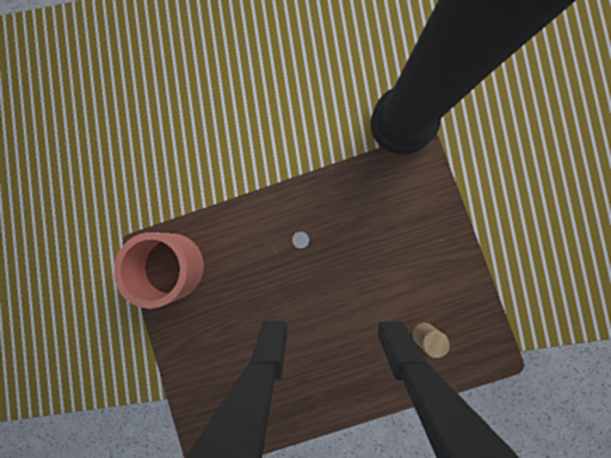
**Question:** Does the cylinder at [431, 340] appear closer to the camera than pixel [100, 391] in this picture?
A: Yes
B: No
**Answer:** A

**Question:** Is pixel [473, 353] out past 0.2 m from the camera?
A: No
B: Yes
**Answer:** B

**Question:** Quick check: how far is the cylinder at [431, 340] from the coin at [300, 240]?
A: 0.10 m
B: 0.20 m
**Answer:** B

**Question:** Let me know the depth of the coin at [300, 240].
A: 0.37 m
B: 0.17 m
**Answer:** A

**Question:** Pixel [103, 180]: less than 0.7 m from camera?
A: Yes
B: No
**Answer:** A

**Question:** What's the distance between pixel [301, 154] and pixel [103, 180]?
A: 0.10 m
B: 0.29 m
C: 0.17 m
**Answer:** B

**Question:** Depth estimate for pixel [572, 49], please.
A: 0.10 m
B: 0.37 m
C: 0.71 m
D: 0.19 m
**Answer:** B

